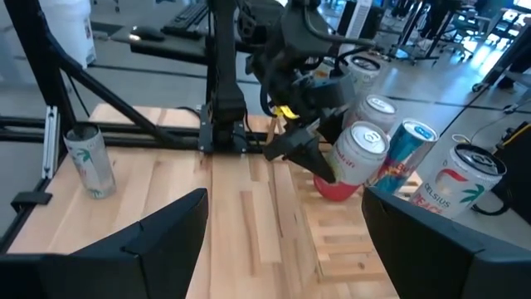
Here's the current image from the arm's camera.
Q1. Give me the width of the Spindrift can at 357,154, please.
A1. approx. 61 mm

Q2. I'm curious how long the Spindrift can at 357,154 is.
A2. approx. 130 mm

